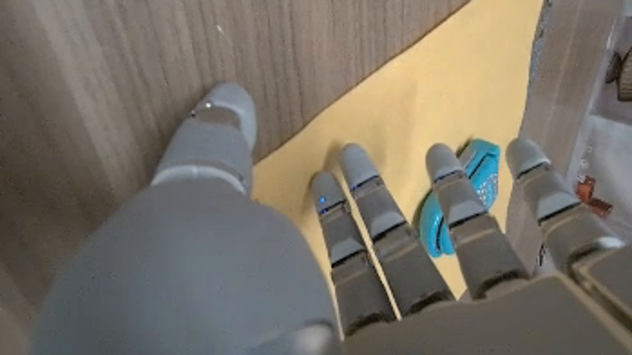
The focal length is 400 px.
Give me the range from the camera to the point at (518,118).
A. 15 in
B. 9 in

A.

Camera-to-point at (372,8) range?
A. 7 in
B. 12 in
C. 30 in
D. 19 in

A.

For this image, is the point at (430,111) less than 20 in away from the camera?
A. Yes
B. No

A.

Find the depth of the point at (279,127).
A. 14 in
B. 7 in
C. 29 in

B.

